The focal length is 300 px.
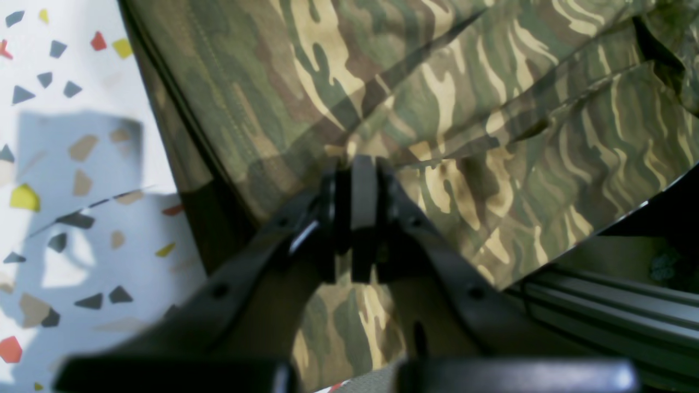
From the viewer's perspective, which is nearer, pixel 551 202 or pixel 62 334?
pixel 62 334

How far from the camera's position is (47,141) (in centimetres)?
12.3

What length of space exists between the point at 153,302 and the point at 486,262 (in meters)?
0.184

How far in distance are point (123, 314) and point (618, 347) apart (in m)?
0.358

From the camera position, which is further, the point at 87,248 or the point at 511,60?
the point at 511,60

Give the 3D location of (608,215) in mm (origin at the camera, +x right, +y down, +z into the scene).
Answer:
(201, 12, 233)

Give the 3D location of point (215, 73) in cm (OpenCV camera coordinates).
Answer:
(-6.8, -6.2, 14.4)

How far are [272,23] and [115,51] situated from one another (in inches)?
2.88

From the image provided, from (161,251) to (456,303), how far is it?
0.135 m

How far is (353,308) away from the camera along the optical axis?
6.59 inches

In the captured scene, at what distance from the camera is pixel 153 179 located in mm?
136

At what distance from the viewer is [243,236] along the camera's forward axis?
0.150 metres

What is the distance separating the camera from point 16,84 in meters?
0.120

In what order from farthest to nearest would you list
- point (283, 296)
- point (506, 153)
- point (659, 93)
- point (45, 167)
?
point (659, 93)
point (506, 153)
point (45, 167)
point (283, 296)

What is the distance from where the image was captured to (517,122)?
213 millimetres

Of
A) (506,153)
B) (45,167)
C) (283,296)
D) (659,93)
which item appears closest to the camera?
(283,296)

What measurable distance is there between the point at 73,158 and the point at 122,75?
42 millimetres

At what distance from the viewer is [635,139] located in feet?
0.822

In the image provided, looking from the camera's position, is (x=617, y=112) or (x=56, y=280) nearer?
(x=56, y=280)

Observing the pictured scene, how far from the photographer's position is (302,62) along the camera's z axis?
16.0 centimetres

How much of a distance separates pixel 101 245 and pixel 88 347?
45 millimetres

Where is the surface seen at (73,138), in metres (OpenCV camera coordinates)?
(-0.121, -0.027, 0.126)

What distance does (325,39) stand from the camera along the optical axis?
0.164 metres
